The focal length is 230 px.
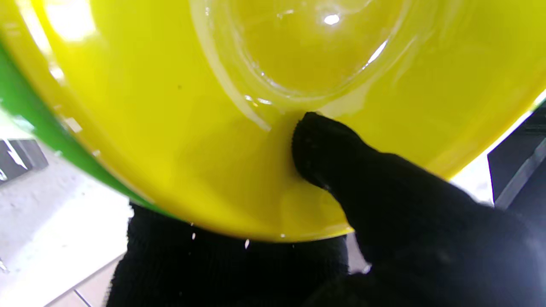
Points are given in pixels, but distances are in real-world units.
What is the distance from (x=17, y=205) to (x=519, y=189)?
444.7 cm

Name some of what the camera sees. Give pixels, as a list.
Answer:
- green bowl (39, 123)

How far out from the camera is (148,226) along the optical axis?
8.3 centimetres

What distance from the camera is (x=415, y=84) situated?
133mm

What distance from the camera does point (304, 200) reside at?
0.10m

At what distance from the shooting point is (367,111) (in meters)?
0.13

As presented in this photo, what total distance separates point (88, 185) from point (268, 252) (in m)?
0.43

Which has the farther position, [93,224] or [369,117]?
[93,224]

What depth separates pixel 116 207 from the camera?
427 mm

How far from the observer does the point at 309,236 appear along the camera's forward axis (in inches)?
3.63

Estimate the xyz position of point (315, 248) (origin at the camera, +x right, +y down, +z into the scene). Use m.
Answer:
(0.021, 0.038, 0.093)

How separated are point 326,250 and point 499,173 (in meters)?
4.01

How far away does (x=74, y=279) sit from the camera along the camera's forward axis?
0.40m

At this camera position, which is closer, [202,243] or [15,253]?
[202,243]

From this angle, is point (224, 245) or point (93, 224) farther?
point (93, 224)

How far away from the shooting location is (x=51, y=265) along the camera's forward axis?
37.8 cm

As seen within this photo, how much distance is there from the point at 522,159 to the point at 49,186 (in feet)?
14.16

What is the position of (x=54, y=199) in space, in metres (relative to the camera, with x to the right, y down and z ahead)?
(-0.337, 0.076, 0.373)
